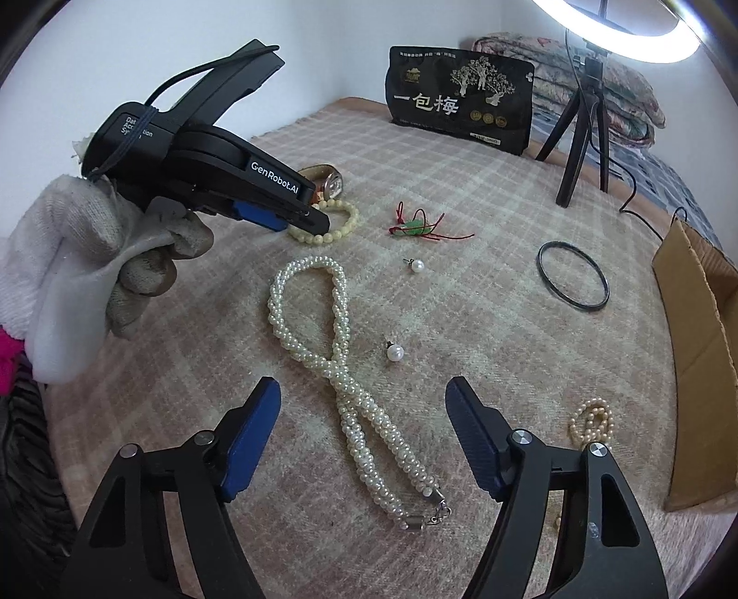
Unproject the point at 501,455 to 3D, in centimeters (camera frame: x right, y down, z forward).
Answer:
(3.9, 4.2, 6.5)

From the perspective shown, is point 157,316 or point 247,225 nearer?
point 157,316

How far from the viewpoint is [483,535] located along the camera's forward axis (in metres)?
0.087

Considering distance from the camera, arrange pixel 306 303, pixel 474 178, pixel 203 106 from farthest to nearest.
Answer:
pixel 474 178 → pixel 306 303 → pixel 203 106

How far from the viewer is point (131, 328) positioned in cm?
12.3

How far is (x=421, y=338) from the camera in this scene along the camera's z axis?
0.154 m

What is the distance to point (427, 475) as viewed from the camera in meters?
0.105

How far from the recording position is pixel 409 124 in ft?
1.299

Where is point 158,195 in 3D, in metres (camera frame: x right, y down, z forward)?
(-0.106, -0.058, 0.111)

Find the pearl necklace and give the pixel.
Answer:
(342, 369)

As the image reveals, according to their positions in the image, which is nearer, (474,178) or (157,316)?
(157,316)

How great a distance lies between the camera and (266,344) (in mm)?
160

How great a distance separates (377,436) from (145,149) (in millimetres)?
167

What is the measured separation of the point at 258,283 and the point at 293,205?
0.069 meters

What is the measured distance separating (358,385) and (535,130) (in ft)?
2.171

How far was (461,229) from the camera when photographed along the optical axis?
0.214 metres

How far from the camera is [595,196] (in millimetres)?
254

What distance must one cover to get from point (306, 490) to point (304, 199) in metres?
0.152
